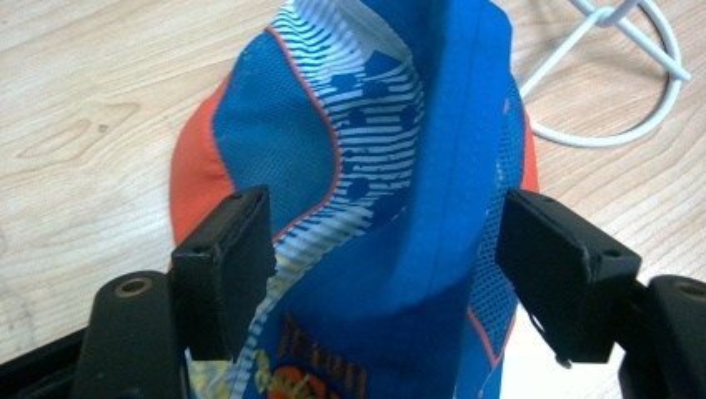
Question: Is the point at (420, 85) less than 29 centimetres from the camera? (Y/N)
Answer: Y

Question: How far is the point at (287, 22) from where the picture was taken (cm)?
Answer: 15.7 centimetres

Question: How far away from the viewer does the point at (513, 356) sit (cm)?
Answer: 16.8 centimetres

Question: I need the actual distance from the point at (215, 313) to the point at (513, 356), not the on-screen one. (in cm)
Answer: 15.1 centimetres

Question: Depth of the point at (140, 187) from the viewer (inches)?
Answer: 7.0 inches

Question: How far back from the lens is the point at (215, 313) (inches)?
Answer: 2.7 inches

